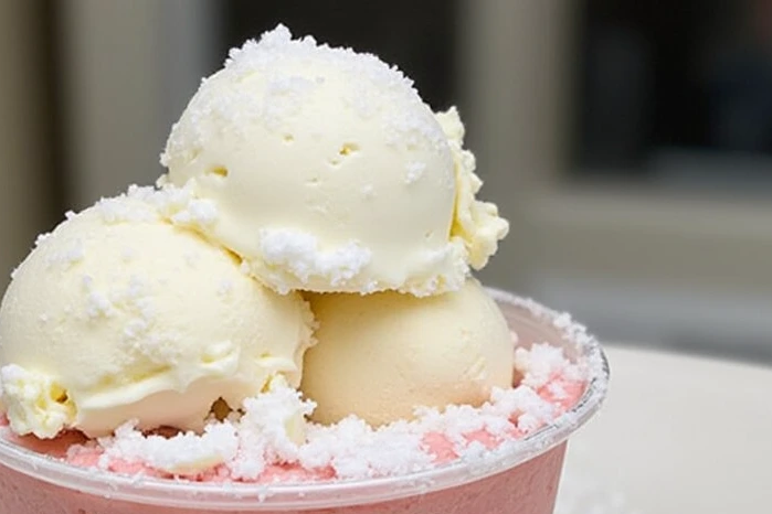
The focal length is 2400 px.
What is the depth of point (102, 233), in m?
0.327
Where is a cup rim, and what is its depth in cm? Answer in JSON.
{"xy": [276, 494], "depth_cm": 30.9}
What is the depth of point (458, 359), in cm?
33.4
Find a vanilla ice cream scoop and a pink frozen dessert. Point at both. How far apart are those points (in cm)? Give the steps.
Vanilla ice cream scoop: pixel (328, 173), depth ≈ 32.2 cm
Pink frozen dessert: pixel (279, 435), depth ≈ 31.5 cm
Gap across the image ≈ 3.6 cm
Depth gap = 32.2 - 31.5 = 0.7 cm
Total distance = √(gap across the image² + depth gap²) = √(3.6² + 0.7²) = 3.7 cm
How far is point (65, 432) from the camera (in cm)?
32.9
